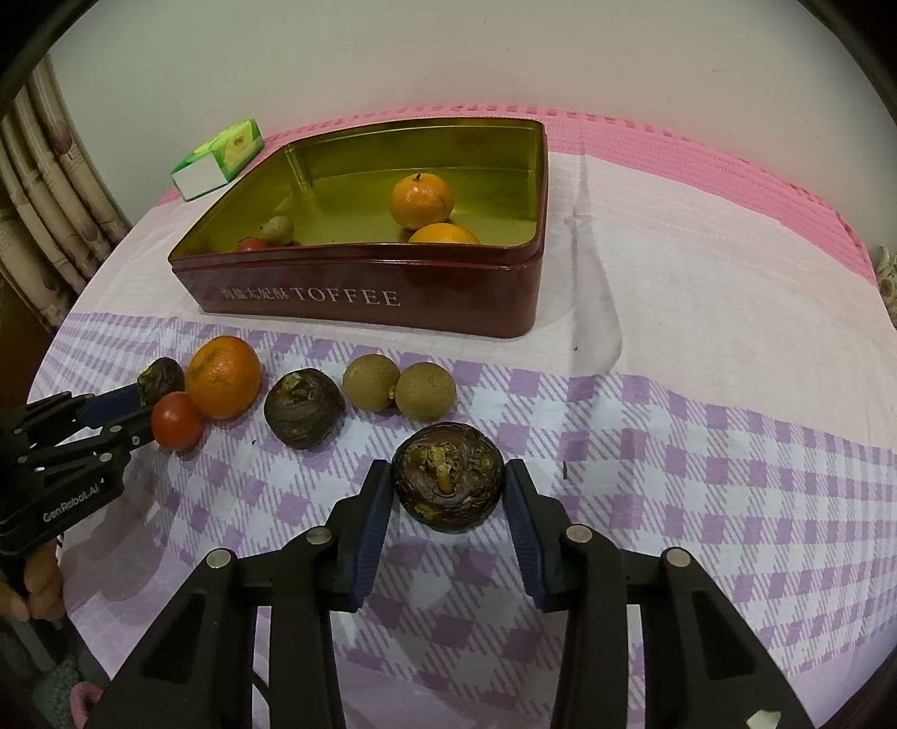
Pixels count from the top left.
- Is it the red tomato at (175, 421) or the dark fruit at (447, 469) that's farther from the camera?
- The red tomato
